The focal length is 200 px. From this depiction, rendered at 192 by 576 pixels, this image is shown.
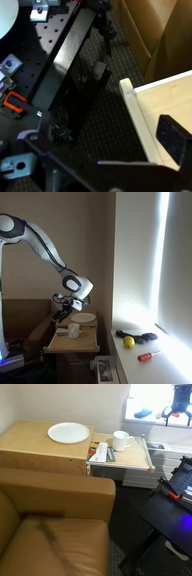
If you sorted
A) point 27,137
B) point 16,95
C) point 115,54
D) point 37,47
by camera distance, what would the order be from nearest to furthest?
1. point 27,137
2. point 16,95
3. point 37,47
4. point 115,54

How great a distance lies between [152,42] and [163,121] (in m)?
0.654

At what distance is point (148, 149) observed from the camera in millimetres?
348

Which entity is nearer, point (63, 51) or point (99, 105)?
point (63, 51)

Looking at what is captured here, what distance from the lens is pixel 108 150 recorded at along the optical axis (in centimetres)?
104.2

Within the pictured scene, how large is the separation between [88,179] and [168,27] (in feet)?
1.926

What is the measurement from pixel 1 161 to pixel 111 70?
1090 mm

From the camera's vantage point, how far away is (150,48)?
786mm

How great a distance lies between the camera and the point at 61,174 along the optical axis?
0.285 feet

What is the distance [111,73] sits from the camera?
3.753 ft

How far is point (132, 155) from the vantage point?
40.38 inches

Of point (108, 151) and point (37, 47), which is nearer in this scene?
point (37, 47)

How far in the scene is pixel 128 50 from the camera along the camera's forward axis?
1.177 meters

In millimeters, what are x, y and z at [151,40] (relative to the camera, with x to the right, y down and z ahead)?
(202, -208, 765)

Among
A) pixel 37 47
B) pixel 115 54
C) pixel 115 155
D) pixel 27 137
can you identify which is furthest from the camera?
pixel 115 54

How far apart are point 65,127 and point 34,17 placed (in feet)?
0.783

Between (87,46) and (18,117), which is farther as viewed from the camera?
(87,46)

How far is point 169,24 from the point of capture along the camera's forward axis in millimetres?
571

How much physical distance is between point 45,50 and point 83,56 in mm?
853

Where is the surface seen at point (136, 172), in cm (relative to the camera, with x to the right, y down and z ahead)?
(1.8, 3.5, 9.3)

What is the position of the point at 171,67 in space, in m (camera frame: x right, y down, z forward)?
(0.248, -0.095, 0.690)

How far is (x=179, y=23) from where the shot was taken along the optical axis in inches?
20.43

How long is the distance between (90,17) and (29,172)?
1.163 feet
